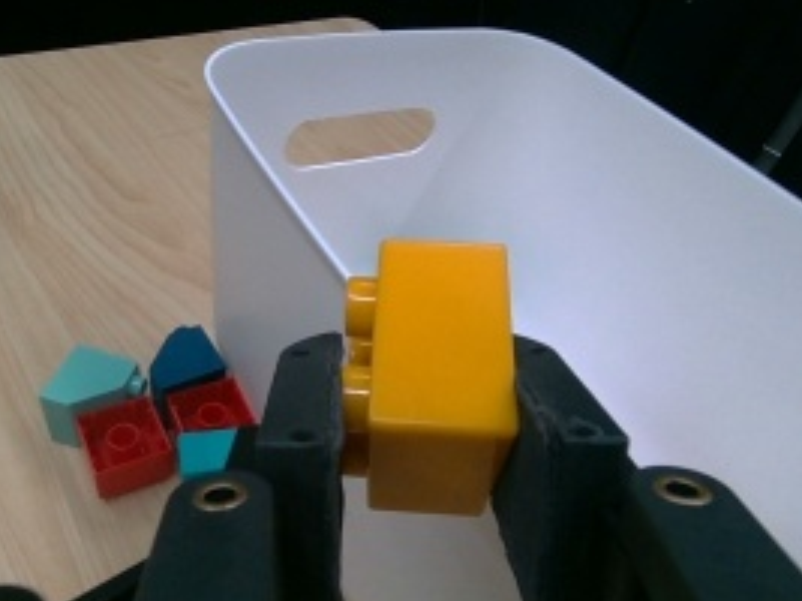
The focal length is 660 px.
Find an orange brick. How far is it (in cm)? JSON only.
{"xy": [443, 374], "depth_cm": 9.0}
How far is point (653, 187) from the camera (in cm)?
28.6
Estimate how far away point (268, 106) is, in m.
0.275
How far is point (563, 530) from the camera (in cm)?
7.6
